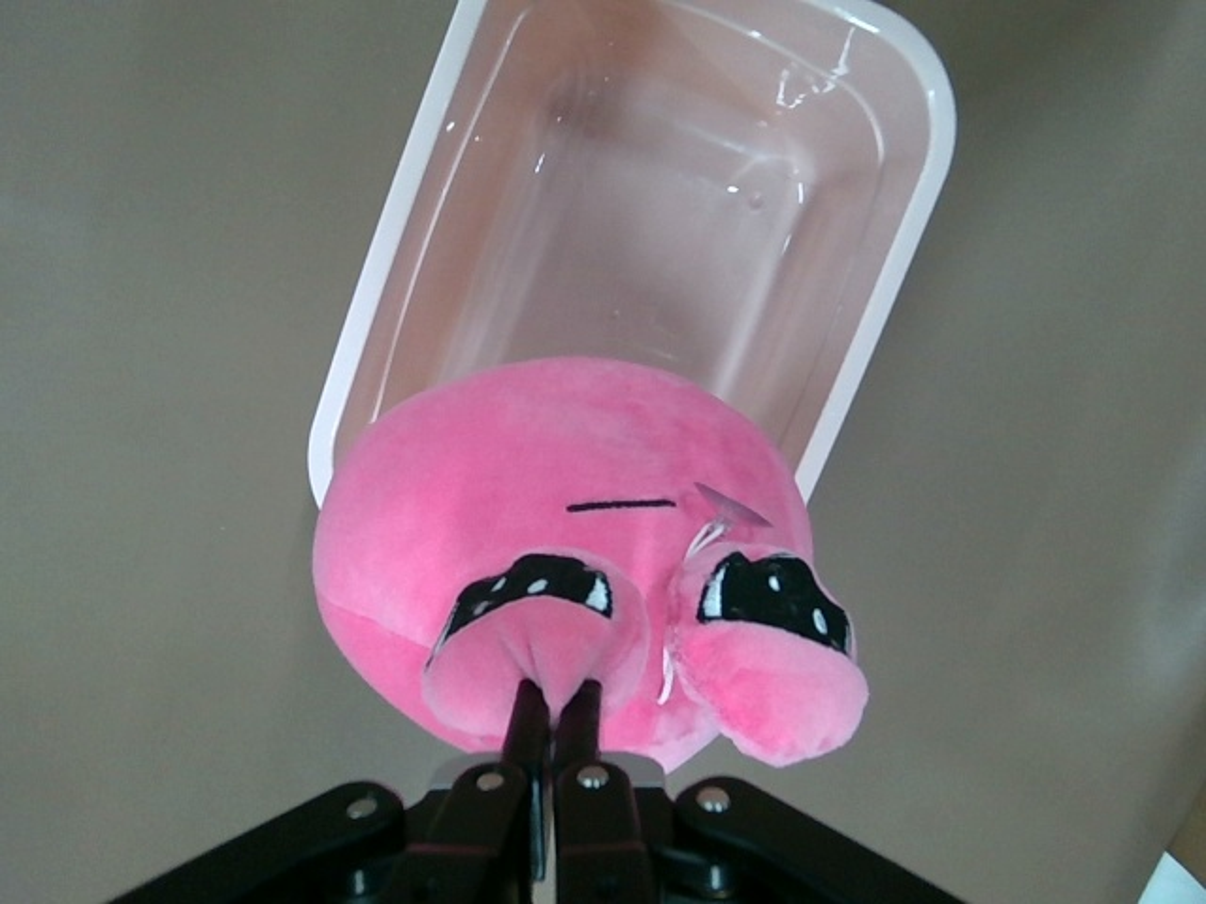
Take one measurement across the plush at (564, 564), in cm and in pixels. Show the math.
True span ≈ 14.9 cm
Endpoints: (315, 564), (811, 564)
Span in the image = 811 − 315 = 496 px
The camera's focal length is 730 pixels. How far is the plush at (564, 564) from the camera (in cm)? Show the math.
Distance from the camera = focal length × true span / span in the image = 730 × 14.9 / 496 = 21.9 cm
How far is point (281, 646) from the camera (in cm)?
51.1
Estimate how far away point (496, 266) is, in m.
0.471
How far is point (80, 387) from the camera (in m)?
0.481
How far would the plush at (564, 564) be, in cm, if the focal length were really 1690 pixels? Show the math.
Distance from the camera = focal length × true span / span in the image = 1690 × 14.9 / 496 = 50.8 cm
